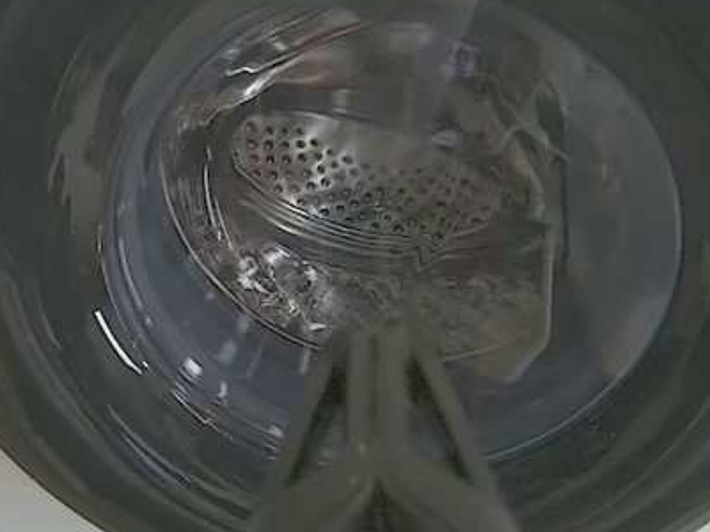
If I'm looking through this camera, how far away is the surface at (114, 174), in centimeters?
It's about 44.3 cm away.
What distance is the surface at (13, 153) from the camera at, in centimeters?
About 41.3 cm.
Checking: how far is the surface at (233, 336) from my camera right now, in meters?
Roughly 0.530 m.
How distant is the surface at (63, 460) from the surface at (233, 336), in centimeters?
That's roughly 12.2 cm.
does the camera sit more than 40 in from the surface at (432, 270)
no
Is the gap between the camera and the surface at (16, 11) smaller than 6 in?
no
